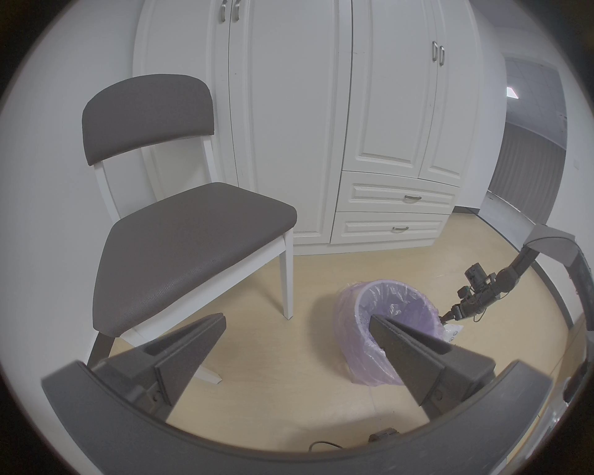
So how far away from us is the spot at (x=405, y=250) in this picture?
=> 89.1 centimetres from the camera.
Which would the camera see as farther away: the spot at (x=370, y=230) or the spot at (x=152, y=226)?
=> The more distant is the spot at (x=370, y=230).
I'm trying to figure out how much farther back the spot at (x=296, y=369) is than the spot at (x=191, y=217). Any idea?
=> Close to 12.8 centimetres.
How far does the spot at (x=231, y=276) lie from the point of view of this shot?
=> Looks like 26.0 centimetres.
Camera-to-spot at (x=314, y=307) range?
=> It's roughly 60.6 centimetres from the lens.
